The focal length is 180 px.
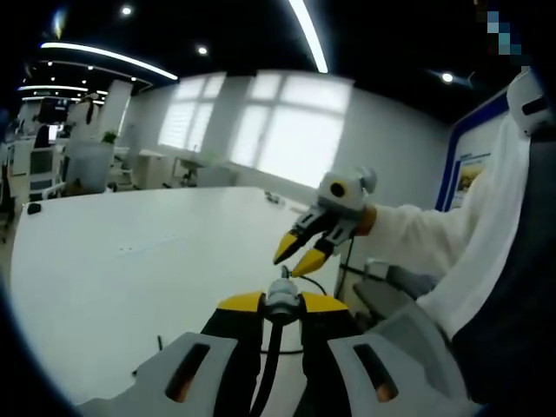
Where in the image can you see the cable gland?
(281, 297)

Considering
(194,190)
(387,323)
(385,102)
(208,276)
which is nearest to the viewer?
(387,323)

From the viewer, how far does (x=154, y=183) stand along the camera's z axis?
2.70 metres

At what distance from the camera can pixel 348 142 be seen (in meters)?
2.23

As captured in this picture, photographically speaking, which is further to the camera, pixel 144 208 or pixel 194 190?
pixel 194 190

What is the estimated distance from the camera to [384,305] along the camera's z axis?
96.6 cm

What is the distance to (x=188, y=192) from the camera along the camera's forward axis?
120.7 cm

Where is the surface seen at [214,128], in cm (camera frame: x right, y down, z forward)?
(-116.3, -142.0, 282.4)

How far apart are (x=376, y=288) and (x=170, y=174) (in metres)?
3.60

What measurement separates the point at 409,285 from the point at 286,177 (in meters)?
2.03

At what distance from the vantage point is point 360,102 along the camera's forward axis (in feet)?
6.84

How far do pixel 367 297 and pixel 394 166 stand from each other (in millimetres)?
1829

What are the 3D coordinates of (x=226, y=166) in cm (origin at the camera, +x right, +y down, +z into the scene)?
(-88.5, -70.3, 282.4)

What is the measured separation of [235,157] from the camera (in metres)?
2.76

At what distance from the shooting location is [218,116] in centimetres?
277.9

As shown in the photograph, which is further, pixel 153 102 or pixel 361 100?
pixel 153 102

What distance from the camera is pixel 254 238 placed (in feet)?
2.74

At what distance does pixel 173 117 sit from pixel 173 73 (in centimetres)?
106.1
